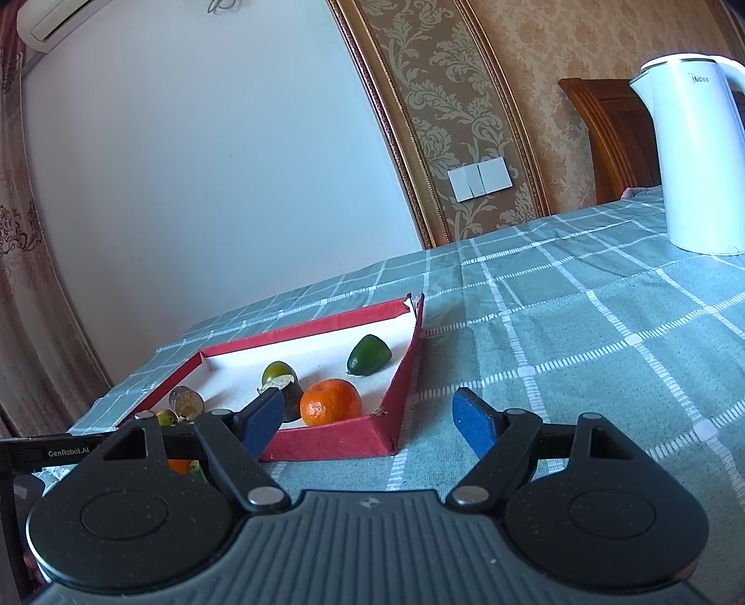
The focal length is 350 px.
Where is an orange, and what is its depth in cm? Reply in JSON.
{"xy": [332, 399], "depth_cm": 23.4}
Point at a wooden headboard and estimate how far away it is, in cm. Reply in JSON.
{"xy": [617, 118], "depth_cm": 77.2}
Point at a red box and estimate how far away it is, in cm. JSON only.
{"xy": [221, 373], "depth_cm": 43.0}
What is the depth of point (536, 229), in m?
0.556
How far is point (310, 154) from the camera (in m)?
0.872
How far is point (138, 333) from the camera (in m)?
1.003
